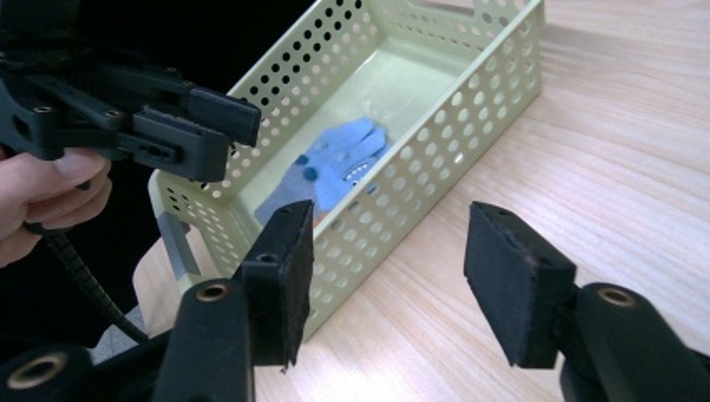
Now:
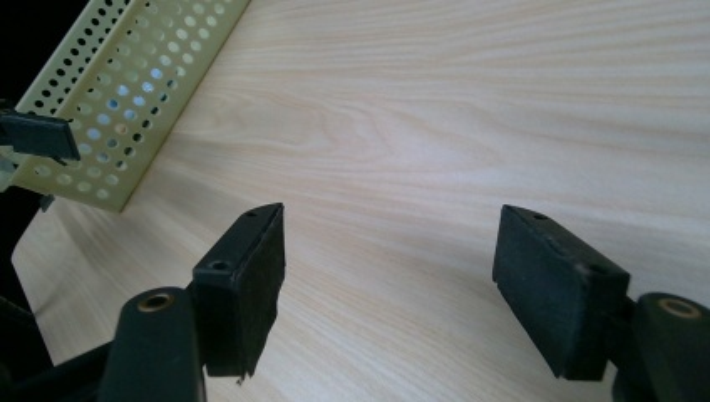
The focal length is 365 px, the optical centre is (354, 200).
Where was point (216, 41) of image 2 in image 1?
[480, 151]
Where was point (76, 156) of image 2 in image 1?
moved
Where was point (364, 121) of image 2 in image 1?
out of view
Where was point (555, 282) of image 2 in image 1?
on the gripper
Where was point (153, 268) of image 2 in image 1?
out of view
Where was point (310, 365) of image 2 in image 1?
out of view
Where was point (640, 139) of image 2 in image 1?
out of view
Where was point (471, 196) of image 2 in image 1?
out of view
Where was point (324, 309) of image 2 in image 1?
out of view
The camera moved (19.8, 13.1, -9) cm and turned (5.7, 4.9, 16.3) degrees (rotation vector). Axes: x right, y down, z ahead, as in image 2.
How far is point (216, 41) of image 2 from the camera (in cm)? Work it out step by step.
Match in image 1: (480, 151)
Lens distortion: small
Without the rotation = (480, 151) rotated by (-5.7, -4.9, -16.3) degrees = (432, 160)
Disparity in x = 432 − 216 = 216 px
Pixels from centre = 432 − 354 = 78 px
Depth = (focal length × move right − pixels from centre × move ahead) / disparity = (365 × 19.8 − 78 × (-9)) / 216 = (7227 − (-702)) / 216 = 7929 / 216 = 36.7 cm
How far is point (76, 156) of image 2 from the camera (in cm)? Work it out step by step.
Match in image 1: it moved, so can't triangulate
Estimated depth ≈ 21.9 cm
